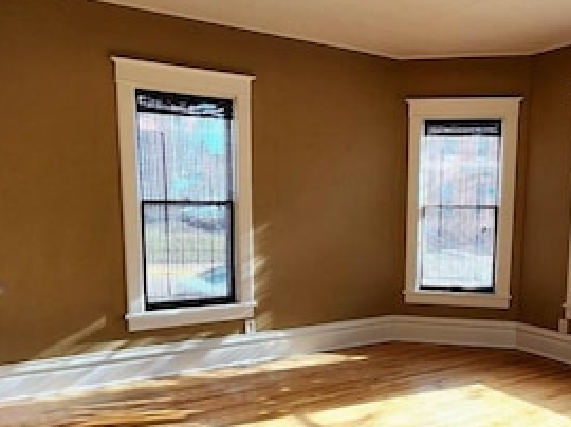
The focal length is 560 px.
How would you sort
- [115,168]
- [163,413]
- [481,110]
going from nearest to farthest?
[163,413] → [115,168] → [481,110]

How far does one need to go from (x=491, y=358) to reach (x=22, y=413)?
352 centimetres

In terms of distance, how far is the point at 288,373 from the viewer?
430 cm

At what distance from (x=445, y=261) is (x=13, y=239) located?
137 inches

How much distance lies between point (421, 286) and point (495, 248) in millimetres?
775

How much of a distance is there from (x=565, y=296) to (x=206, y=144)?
10.4 ft

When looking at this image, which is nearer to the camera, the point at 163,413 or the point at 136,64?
the point at 163,413

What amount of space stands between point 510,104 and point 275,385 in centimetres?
312

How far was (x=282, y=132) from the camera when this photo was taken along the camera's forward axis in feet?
15.6

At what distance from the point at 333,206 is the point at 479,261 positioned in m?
1.46

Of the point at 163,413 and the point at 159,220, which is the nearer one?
the point at 163,413

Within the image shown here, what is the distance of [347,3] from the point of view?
3979mm

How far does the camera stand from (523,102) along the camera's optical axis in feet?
15.9

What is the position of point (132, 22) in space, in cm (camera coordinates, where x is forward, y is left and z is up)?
(424, 101, 129)

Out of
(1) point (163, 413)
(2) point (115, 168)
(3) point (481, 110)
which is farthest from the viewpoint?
(3) point (481, 110)

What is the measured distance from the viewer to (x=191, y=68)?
4.39 metres

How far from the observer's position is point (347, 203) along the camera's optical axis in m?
5.03

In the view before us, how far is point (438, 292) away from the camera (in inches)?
201

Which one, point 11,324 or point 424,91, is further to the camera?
point 424,91

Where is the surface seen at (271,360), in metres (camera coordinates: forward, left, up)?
(4.66, 0.09, -1.25)

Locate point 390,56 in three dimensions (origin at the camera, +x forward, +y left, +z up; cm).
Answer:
(514, -98, 138)

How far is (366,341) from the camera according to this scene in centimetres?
512

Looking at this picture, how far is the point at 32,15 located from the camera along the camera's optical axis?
396 centimetres
